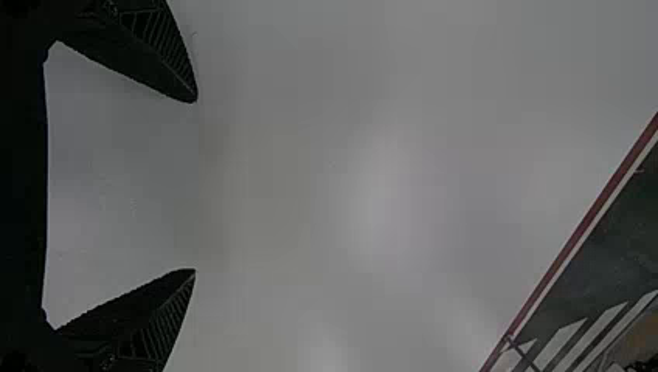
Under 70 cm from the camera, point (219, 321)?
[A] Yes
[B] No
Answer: [A]
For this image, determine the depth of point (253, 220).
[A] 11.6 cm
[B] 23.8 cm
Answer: [B]
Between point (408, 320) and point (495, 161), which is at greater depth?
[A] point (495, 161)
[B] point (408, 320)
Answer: [B]
